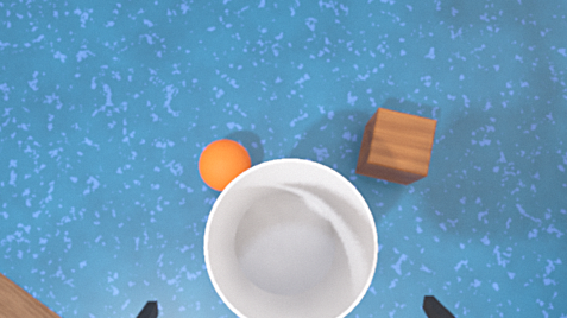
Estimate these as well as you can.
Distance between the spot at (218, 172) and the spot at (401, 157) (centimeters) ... 14.0
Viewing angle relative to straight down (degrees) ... 13
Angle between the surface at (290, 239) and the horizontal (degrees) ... 0
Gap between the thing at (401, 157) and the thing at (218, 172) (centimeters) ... 9.0
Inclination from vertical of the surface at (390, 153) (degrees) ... 90
